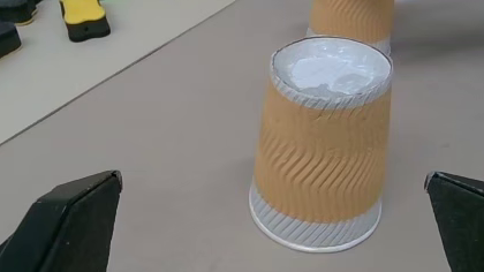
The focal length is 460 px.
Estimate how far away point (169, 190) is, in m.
0.253
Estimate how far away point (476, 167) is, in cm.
25.8
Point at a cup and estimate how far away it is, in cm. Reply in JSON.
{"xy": [320, 157], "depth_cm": 18.7}
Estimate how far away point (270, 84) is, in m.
0.193
